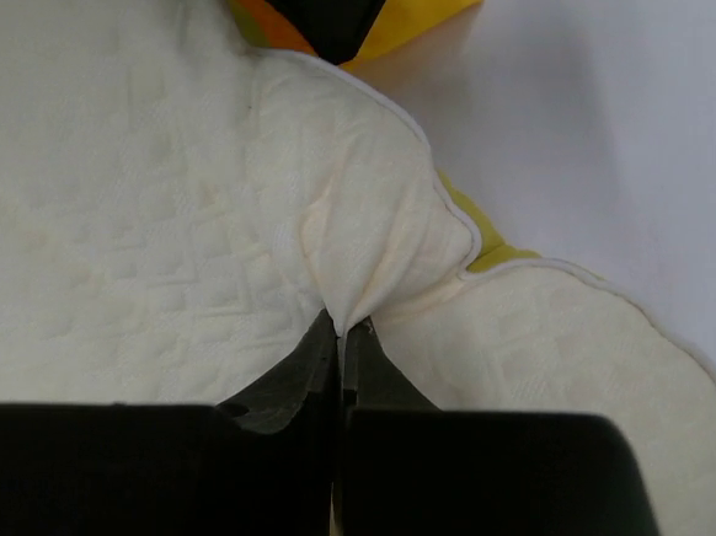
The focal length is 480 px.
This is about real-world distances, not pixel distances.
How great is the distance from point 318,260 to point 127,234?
92 millimetres

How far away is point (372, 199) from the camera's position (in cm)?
14.2

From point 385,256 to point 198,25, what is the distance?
11.7cm

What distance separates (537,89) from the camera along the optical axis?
0.231 metres

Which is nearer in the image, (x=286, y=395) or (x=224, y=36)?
(x=286, y=395)

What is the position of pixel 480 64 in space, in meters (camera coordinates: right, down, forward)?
(0.059, -0.098, 0.230)

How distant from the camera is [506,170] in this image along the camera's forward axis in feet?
0.751

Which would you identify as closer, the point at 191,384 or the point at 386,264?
the point at 386,264

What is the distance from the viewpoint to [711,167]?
235 millimetres

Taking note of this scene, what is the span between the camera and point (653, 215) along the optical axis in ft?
0.762

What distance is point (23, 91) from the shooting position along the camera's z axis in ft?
0.654

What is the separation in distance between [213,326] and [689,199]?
9.08 inches

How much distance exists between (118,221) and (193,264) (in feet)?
0.125

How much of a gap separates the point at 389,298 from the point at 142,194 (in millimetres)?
109

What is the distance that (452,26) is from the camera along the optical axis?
0.230 meters

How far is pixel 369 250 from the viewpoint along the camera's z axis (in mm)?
137

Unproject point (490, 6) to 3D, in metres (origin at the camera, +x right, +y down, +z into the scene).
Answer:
(0.065, -0.128, 0.231)

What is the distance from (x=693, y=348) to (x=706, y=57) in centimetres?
14.6

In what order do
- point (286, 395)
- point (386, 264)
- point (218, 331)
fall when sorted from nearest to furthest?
point (286, 395), point (386, 264), point (218, 331)

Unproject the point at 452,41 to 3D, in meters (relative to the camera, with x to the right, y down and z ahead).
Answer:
(0.045, -0.110, 0.230)

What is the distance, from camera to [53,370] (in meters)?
0.194

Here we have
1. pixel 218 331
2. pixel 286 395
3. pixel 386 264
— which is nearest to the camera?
pixel 286 395
